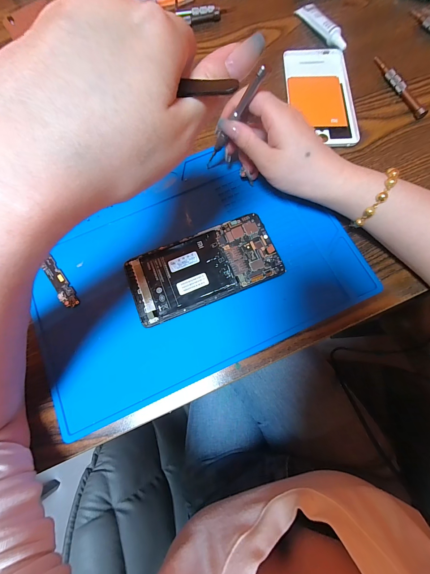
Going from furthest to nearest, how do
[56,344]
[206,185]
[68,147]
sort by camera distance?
[206,185], [56,344], [68,147]

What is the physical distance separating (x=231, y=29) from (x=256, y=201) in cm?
28.7

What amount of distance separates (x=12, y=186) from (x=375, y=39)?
0.492m

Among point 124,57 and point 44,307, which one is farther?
point 44,307

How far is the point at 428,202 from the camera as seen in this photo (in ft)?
0.697

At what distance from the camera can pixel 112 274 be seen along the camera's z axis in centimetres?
25.9

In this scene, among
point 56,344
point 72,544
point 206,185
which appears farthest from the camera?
point 72,544

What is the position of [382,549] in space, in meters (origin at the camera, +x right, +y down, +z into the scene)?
(0.119, 0.186, 0.178)

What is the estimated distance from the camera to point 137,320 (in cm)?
24.2

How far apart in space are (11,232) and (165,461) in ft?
1.771

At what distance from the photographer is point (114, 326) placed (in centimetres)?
24.3

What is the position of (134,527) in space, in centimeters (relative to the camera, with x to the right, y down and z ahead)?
(-12.5, 37.4, 39.1)

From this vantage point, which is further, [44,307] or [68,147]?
[44,307]

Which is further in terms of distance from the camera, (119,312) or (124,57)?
(119,312)

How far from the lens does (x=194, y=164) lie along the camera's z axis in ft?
0.947

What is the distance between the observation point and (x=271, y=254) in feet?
0.814

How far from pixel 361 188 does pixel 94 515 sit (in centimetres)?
54.8

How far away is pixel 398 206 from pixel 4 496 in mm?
358

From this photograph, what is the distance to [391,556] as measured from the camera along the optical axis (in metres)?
0.172

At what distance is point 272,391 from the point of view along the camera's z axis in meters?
0.357

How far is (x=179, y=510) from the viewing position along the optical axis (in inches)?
18.25

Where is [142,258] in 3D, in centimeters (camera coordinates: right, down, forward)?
(-7.4, -2.9, 25.6)

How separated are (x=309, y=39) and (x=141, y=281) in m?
0.406
